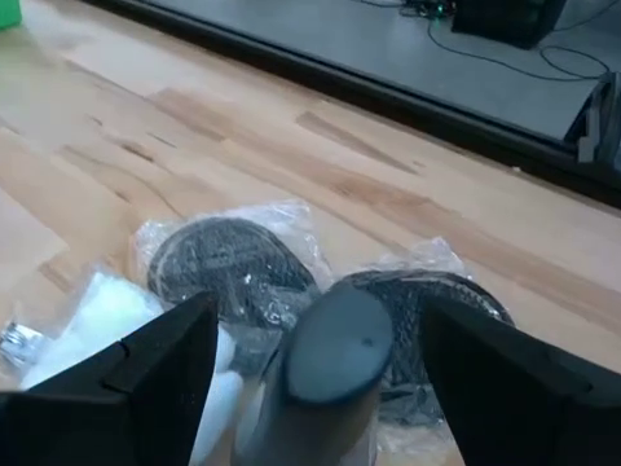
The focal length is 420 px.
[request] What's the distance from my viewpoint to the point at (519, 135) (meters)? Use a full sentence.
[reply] The point at (519, 135) has a depth from the camera of 0.30 meters.
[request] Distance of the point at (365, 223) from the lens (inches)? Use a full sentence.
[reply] Along the camera's viewing axis, the point at (365, 223) is 10 inches out.
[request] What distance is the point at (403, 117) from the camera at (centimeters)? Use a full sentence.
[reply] From where the picture was taken, the point at (403, 117) is about 33 centimeters away.
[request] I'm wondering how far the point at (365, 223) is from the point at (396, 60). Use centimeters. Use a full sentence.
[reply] The distance separating the point at (396, 60) and the point at (365, 223) is roughly 233 centimeters.
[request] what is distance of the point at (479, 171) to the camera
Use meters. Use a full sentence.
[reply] Measured from the camera, the point at (479, 171) is 0.29 meters away.
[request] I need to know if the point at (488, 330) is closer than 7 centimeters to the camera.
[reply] No.
